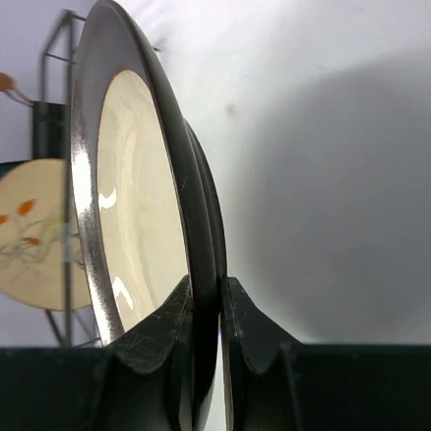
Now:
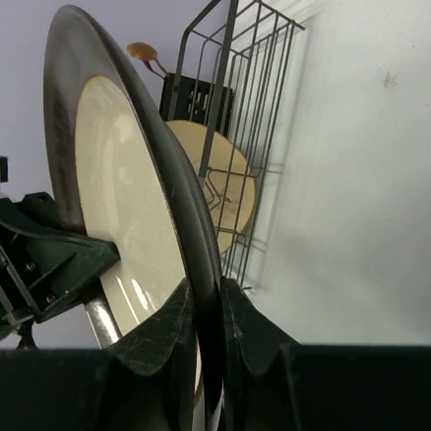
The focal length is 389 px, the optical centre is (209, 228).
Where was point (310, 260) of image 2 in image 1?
hidden
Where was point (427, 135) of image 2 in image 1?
[266, 167]
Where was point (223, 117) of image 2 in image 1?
hidden
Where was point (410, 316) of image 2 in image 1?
hidden
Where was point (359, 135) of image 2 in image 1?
[214, 164]
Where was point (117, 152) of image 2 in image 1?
moved
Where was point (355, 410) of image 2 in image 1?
on the gripper
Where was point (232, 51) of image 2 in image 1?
hidden
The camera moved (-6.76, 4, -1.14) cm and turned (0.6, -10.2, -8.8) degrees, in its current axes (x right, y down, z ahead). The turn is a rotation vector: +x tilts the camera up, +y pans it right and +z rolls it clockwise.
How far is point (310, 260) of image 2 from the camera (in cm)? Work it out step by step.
Same point in image 1: hidden, so can't triangulate
Depth by eye ≈ 42.9 cm
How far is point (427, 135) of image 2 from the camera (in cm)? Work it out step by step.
Same point in image 1: (266, 167)
Lens distortion: small
Without the rotation = (266, 167) rotated by (-0.6, 10.2, 8.8) degrees = (348, 184)
Disparity in x = 348 − 427 = -79 px
Pixels from centre = 348 − 209 = 139 px
Depth = (focal length × move right − pixels from centre × move ahead) ÷ disparity = (389 × (-6.76) − 139 × (-1.14)) ÷ (-79) = (-2629.64 − (-158.46)) ÷ (-79) = -2471.18 ÷ (-79) = 31.3 cm
